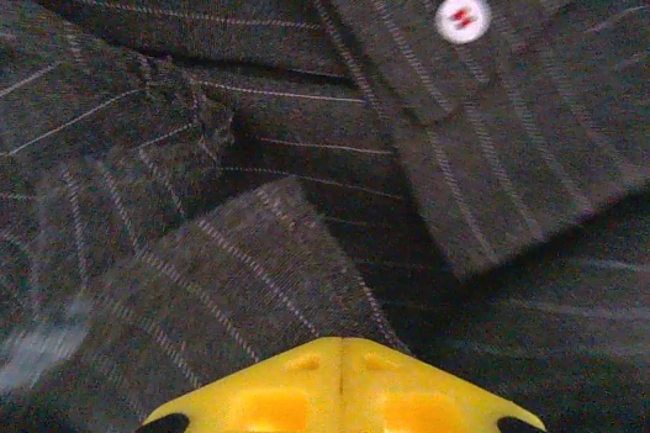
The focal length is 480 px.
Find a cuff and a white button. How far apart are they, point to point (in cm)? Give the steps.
Cuff: pixel (500, 143), depth ≈ 11.3 cm
White button: pixel (463, 17), depth ≈ 11.2 cm
Difference in the image plane ≈ 3.1 cm
Depth difference = 11.3 - 11.2 = 0.1 cm
Straight-line distance = √(difference in the image plane² + depth difference²) = √(3.1² + 0.1²) = 3.1 cm
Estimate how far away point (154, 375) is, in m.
0.106
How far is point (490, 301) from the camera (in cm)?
12.2
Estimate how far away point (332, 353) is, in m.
0.083
